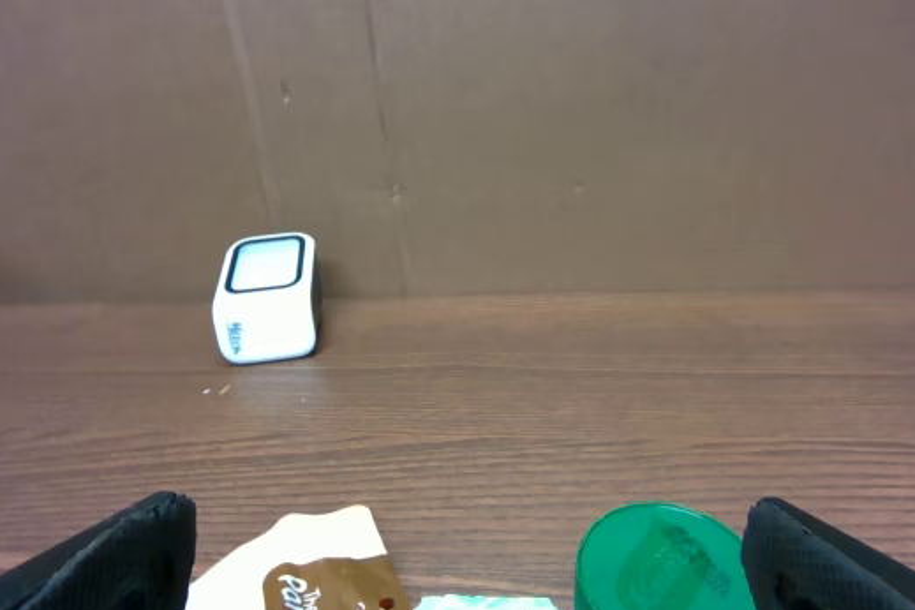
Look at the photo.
**For pointing straight at the packet near <307, 582>, is the needed shift up or down in the camera frame?
(A) down
(B) up**
(A)

**From the jaws, how far left or right is the packet near <307, 582>?
(A) right 7.8 centimeters
(B) left 7.8 centimeters**
(B)

